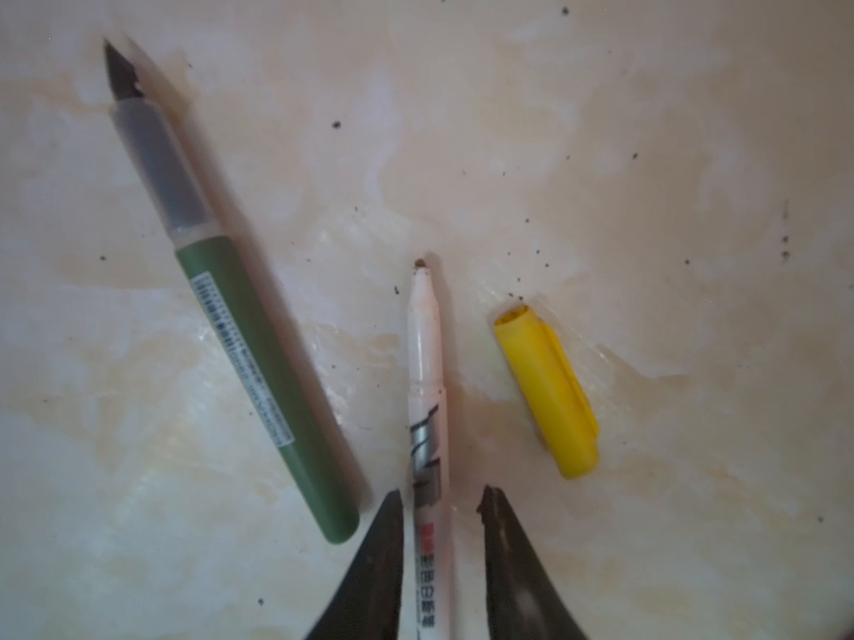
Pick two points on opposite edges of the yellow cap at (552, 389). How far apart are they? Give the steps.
Actual size ≈ 1.4 cm
Edge pixels: (527, 402), (576, 378)
Size in pixels = √((576 - 527)² + (402 - 378)²) = 55 px
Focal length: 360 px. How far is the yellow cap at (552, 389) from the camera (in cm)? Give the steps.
Depth = focal length × actual size / size in pixels = 360 × 1.4 / 55 = 9.2 cm
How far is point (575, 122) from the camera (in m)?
0.088
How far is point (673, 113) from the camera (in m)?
0.088
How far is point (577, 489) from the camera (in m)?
0.103
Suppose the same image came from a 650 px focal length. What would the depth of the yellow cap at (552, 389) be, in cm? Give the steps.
Depth = focal length × actual size / size in pixels = 650 × 1.4 / 55 = 16.5 cm
